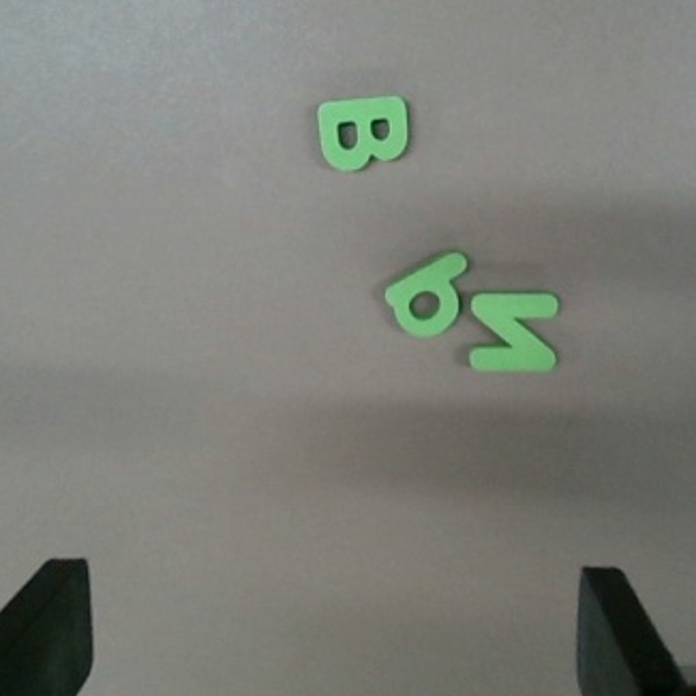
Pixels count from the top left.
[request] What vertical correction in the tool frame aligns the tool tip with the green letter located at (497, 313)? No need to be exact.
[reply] 0.04 metres up
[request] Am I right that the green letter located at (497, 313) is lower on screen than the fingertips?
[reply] no
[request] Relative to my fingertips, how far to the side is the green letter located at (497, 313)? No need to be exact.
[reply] 0.05 metres right
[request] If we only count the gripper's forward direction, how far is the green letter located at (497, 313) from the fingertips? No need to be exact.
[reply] roughly 0.15 metres
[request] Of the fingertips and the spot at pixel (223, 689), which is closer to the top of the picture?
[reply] the fingertips
